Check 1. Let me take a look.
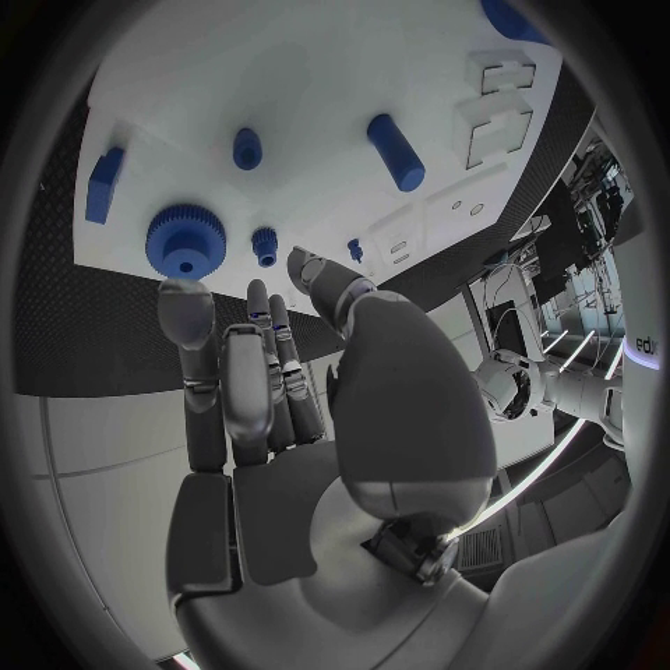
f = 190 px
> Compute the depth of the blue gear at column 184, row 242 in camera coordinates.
Depth: 9.9 cm.
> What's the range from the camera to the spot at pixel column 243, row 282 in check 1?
Close to 20.2 cm.
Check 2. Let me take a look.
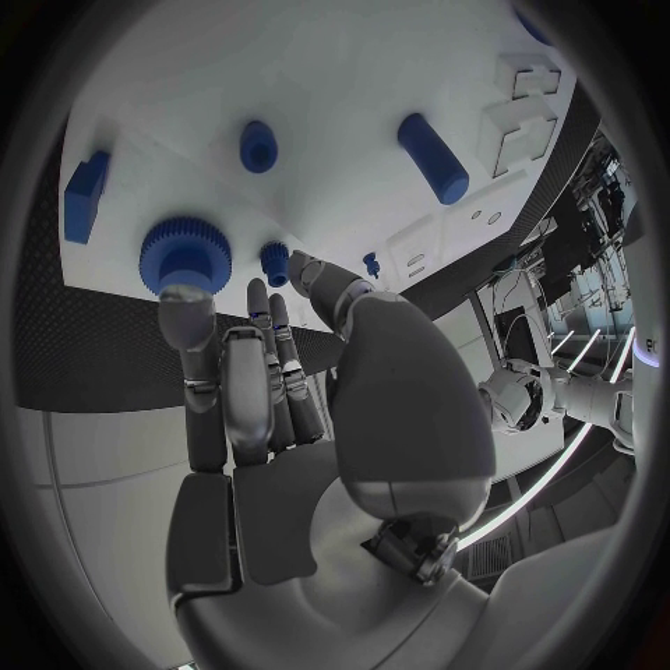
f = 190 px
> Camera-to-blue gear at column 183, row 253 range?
Maybe 8.6 cm.
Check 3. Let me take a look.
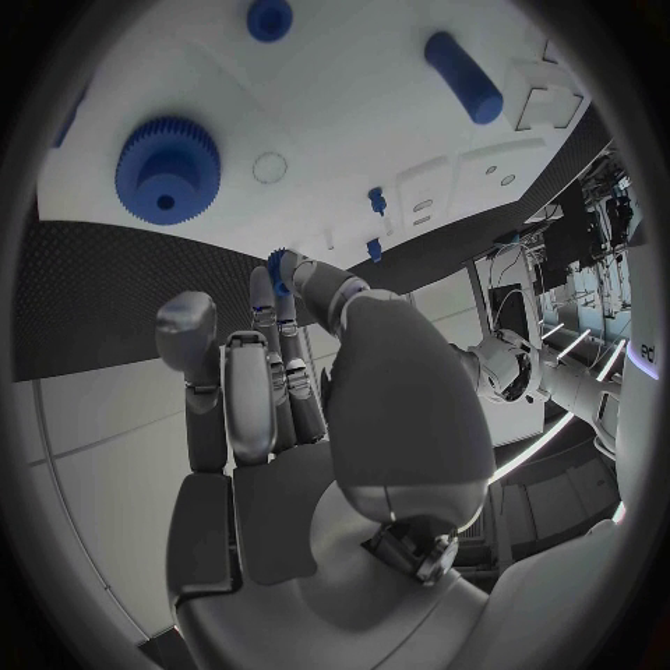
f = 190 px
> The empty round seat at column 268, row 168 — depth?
It's 10.6 cm away.
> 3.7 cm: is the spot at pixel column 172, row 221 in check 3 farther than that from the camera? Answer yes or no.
Yes.
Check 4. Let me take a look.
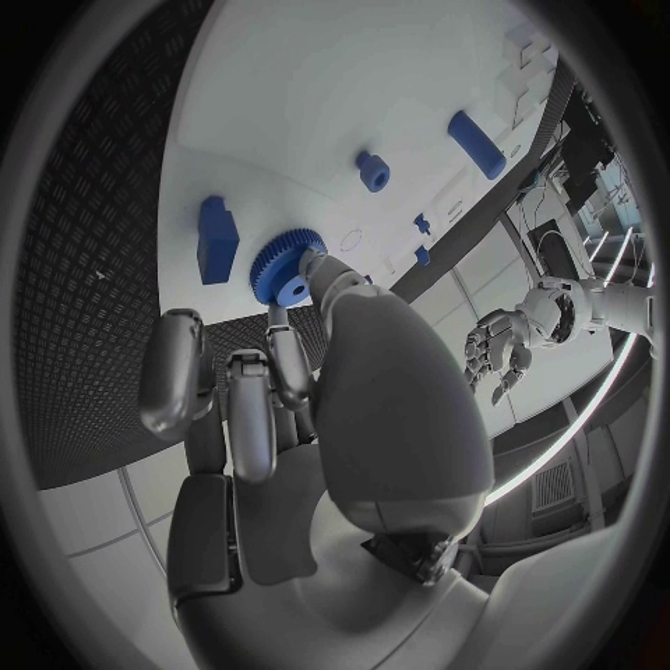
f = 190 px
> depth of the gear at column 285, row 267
It's roughly 12.2 cm from the lens.
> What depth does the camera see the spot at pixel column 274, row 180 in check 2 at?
About 8.8 cm from the camera.
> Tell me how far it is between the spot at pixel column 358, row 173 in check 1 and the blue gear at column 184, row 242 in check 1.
Somewhere around 13.1 cm.
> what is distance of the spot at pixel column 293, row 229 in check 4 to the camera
It's 11.6 cm away.
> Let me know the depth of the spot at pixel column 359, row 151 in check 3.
That's 11.2 cm.
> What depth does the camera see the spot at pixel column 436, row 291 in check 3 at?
Its depth is about 127.3 cm.
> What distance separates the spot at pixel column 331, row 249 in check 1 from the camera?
20.9 cm from the camera.
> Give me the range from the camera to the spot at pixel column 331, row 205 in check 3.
I'd say 16.9 cm.
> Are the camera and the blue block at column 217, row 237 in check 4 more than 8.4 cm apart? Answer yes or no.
No.
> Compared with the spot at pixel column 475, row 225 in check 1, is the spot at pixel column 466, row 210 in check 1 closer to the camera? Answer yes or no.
Yes.
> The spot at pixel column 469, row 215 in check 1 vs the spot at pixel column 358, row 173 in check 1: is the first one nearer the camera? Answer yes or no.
No.
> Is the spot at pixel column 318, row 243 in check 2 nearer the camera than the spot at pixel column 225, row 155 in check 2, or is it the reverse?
The spot at pixel column 225, row 155 in check 2 is closer.
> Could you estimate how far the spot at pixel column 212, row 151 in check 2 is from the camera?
Its depth is about 6.1 cm.
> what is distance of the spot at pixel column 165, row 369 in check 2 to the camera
Estimated at 24.9 cm.
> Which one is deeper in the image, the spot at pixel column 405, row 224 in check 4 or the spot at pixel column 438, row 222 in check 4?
The farther one is the spot at pixel column 438, row 222 in check 4.
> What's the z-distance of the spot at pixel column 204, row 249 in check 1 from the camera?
11.3 cm, roughly.
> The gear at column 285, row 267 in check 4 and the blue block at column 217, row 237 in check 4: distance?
6.4 cm or so.
